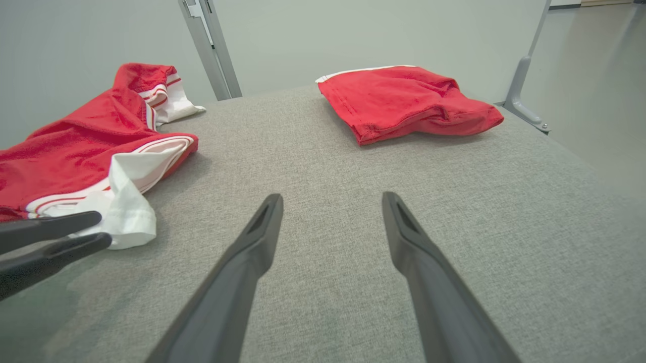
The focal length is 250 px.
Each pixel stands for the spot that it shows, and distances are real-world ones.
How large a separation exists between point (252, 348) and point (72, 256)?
117 mm

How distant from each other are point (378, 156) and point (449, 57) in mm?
741

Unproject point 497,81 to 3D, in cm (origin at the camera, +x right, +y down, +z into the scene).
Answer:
(63.4, -35.6, 88.0)

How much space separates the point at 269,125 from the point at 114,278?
0.219 metres

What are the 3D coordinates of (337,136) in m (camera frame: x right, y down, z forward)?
(0.018, -0.050, 0.288)

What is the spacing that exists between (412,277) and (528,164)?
23.5cm

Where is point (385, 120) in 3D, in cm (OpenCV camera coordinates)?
(6.5, -6.2, 25.4)

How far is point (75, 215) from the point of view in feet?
0.570

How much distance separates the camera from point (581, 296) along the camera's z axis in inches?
5.92

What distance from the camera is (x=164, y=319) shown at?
0.161 m

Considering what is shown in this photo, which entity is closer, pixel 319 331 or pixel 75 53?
pixel 319 331

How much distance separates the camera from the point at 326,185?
0.753 ft

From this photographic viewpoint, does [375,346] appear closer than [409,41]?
Yes

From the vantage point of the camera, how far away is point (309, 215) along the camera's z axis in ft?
0.681

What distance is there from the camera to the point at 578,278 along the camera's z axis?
158mm

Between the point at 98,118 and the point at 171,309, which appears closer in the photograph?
the point at 171,309

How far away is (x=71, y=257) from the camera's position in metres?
0.137

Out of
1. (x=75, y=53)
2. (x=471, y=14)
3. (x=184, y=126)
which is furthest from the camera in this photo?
(x=471, y=14)

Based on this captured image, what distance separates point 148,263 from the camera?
0.615 feet

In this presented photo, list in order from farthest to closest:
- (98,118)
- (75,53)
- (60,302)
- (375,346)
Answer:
1. (75,53)
2. (98,118)
3. (60,302)
4. (375,346)

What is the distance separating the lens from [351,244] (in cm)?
18.7

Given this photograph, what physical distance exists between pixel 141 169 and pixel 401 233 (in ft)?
0.729

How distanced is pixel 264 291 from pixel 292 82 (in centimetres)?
68.8
